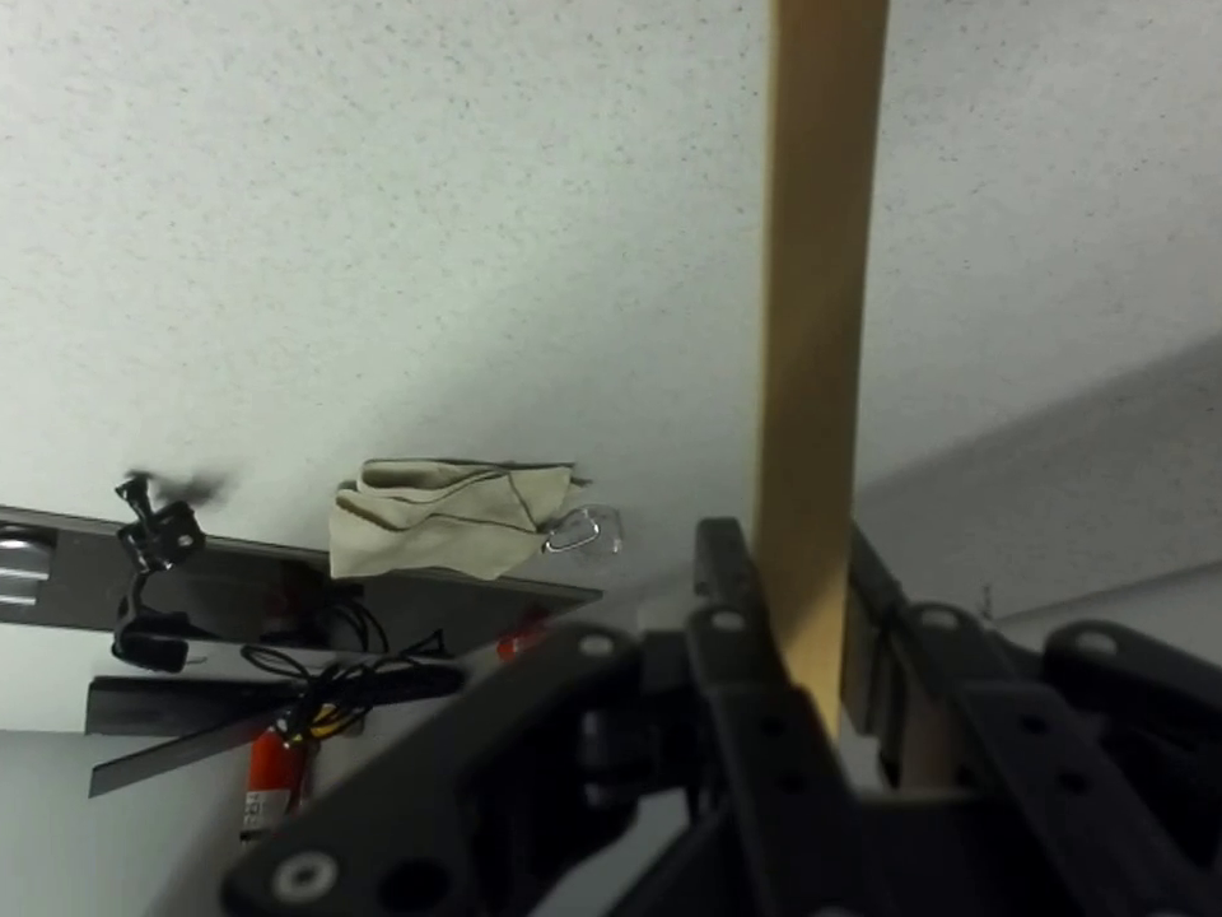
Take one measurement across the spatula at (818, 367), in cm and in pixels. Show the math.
Physical size ≈ 1.3 cm
Endpoints: (761, 366), (858, 369)
Size in the image = √((858 − 761)² + (369 − 366)²) = 97 px
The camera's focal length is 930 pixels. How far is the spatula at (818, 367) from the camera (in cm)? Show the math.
Depth = focal length × physical size ÷ size in the image = 930 × 1.3 ÷ 97 = 12.5 cm
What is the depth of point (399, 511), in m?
0.591
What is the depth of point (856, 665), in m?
0.141
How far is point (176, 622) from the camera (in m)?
0.858
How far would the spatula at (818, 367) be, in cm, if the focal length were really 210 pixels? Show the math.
Depth = focal length × physical size ÷ size in the image = 210 × 1.3 ÷ 97 = 2.8 cm
